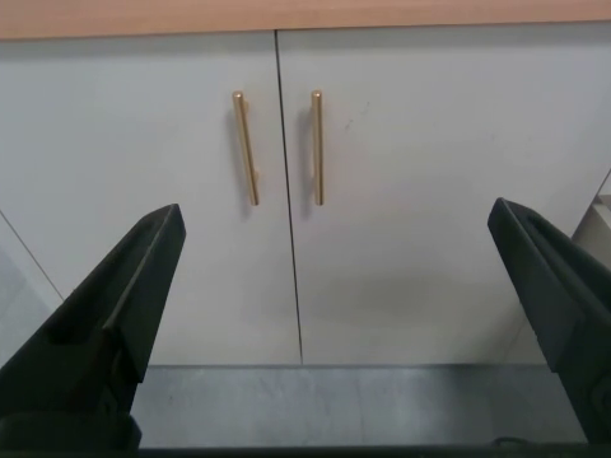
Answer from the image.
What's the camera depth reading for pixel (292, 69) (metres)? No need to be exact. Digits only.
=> 0.41
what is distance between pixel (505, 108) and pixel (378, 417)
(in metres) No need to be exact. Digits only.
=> 0.64
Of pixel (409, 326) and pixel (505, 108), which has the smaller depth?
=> pixel (505, 108)
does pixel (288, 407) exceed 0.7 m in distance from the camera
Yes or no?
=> Yes
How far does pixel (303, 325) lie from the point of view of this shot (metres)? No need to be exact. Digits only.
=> 0.72
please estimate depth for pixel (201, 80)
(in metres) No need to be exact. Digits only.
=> 0.42
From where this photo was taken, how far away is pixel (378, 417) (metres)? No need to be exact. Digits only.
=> 0.83
